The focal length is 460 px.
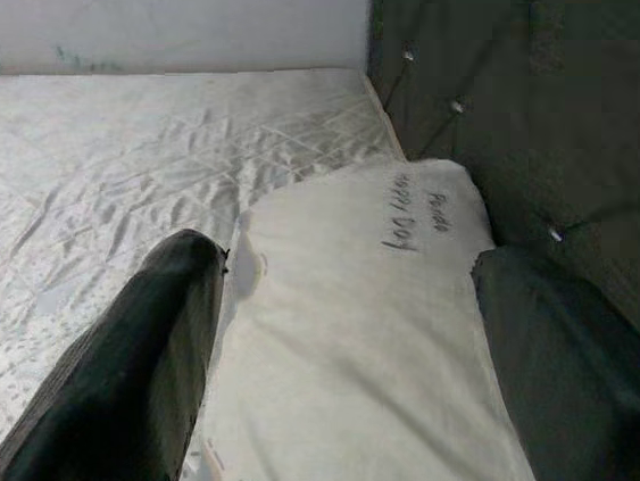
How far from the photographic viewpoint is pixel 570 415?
7.0 centimetres

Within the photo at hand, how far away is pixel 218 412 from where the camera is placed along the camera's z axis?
0.312 meters

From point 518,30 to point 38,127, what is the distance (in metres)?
0.969

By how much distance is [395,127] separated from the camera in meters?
0.968

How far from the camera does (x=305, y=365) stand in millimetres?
342

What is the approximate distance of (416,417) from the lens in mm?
307

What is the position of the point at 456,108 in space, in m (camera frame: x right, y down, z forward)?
(0.189, -0.183, 0.644)

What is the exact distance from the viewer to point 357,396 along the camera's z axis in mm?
334

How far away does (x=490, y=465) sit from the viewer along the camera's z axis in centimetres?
28.4

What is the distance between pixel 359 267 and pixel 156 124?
758 mm

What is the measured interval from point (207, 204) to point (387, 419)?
21.86 inches

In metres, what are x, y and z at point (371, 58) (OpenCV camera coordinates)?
(0.129, -0.460, 1.167)

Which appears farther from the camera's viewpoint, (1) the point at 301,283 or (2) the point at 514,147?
(2) the point at 514,147

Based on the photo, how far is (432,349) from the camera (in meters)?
0.347

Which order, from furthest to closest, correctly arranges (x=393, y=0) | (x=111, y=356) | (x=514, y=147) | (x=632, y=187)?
1. (x=393, y=0)
2. (x=514, y=147)
3. (x=632, y=187)
4. (x=111, y=356)

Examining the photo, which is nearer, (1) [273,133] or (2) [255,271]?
(2) [255,271]

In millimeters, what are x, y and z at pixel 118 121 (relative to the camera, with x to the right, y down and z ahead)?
(-449, -266, 1019)

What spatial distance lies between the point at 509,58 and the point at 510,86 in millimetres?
30

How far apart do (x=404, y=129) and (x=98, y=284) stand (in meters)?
0.609

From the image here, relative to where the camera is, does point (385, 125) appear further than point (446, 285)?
Yes

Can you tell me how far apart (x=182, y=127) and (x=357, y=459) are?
0.860 meters

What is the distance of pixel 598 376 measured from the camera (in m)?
0.065

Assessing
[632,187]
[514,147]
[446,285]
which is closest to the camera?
[632,187]
